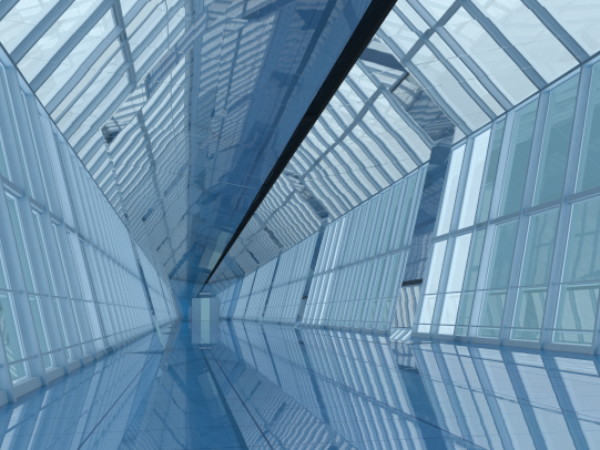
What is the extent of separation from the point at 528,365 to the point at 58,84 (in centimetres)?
873

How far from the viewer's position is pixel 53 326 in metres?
12.6

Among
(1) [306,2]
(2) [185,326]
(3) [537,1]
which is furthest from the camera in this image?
(2) [185,326]

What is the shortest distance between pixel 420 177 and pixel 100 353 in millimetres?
12638

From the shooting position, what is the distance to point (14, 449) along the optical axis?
5.57 metres

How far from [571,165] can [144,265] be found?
2488 cm

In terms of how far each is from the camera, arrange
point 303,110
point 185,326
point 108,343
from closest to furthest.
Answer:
point 303,110 < point 108,343 < point 185,326

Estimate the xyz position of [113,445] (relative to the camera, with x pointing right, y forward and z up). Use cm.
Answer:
(-102, 563, -115)

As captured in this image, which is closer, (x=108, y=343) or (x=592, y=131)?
(x=108, y=343)

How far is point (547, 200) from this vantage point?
3572 cm

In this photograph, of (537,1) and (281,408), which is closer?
(281,408)

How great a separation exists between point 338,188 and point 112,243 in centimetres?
1077

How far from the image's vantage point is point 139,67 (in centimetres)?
1355

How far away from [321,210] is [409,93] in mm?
20900

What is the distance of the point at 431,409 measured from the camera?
6986 mm

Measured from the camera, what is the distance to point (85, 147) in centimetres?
1930

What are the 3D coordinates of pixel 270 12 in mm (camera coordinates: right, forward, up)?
(-326, 10078, 2273)

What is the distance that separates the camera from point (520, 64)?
47.9ft

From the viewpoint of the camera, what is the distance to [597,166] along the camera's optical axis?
35467 millimetres

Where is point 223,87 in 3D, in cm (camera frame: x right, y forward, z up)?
(-114, 1394, 201)

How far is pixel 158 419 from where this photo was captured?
6885 millimetres

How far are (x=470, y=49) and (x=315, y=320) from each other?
1061 inches

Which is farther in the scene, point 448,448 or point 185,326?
point 185,326
